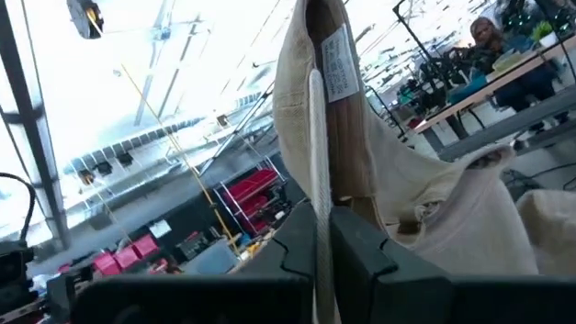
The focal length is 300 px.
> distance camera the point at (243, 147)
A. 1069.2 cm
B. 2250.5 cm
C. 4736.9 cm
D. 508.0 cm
D. 508.0 cm
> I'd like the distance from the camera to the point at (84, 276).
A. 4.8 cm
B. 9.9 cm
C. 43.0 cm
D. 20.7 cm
C. 43.0 cm
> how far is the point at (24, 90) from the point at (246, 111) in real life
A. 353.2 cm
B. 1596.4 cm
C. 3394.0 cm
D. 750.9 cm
A. 353.2 cm
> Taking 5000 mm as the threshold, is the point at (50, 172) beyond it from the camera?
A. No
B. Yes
A. No
